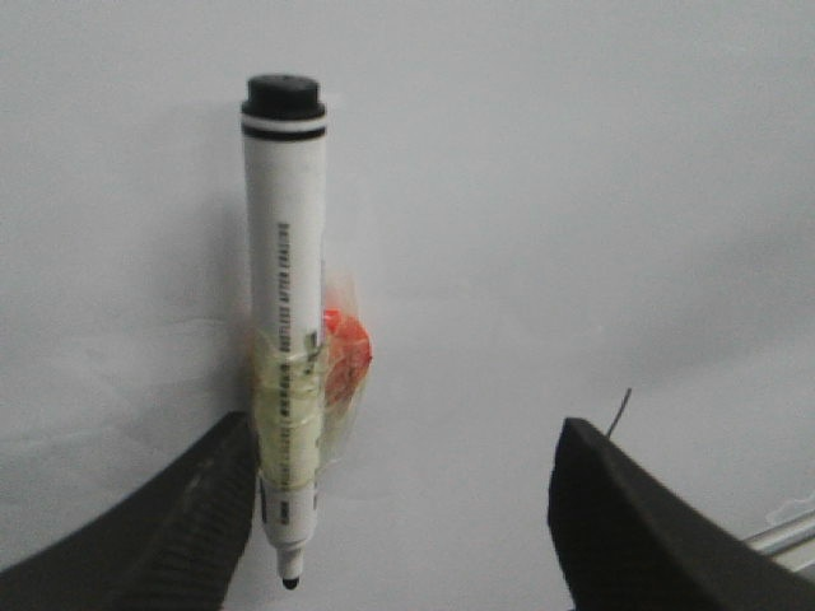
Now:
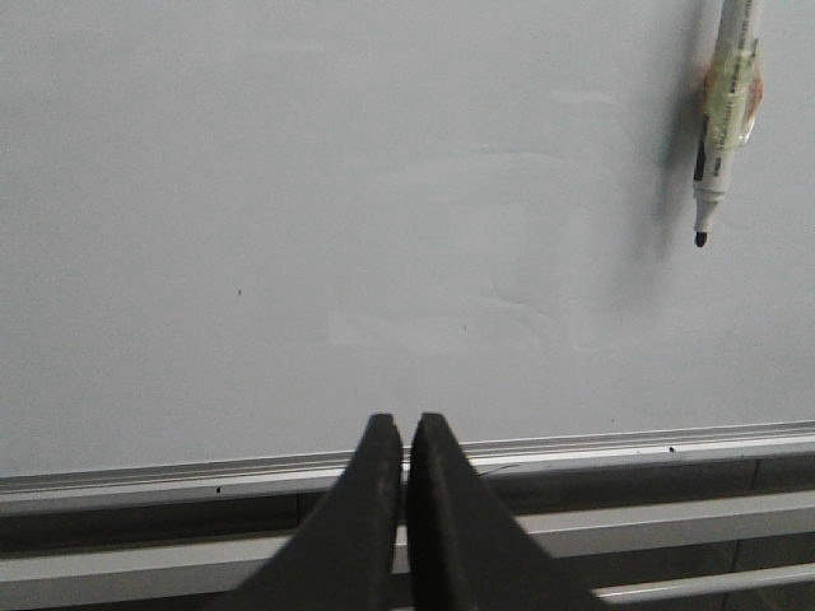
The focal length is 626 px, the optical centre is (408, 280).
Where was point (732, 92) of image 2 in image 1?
[286, 414]
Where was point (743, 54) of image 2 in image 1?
[291, 358]
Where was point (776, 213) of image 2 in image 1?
[421, 476]
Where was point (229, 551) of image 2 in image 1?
out of view
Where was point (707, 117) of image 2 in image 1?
[258, 437]
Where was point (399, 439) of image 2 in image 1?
on the gripper
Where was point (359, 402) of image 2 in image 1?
out of view
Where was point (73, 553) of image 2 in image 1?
out of view
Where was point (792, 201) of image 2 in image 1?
[443, 456]
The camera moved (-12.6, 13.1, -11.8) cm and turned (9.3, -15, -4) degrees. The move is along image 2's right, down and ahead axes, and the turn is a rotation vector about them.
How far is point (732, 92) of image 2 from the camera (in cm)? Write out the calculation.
Match in image 1: (286, 414)
Lens distortion: small
Corrected for the turn = (286, 414) rotated by (-9.3, 15, 4) degrees = (437, 518)
Shift in y = 518 - 92 = 426 px
Pixels from centre = 518 - 280 = 238 px
Depth = (focal length · move down - pixels from centre · move ahead) / shift = (626 · 13.1 - 238 · (-11.8)) / 426 = (8200.6 - (-2808.4)) / 426 = 11009 / 426 = 25.8 cm
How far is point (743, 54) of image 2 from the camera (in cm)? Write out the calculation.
Match in image 1: (291, 358)
Lens distortion: small
Corrected for the turn = (291, 358) rotated by (-9.3, 15, 4) degrees = (447, 460)
Shift in y = 460 - 54 = 406 px
Pixels from centre = 460 - 280 = 180 px
Depth = (focal length · move down - pixels from centre · move ahead) / shift = (626 · 13.1 - 180 · (-11.8)) / 406 = (8200.6 - (-2124)) / 406 = 10324.6 / 406 = 25.4 cm
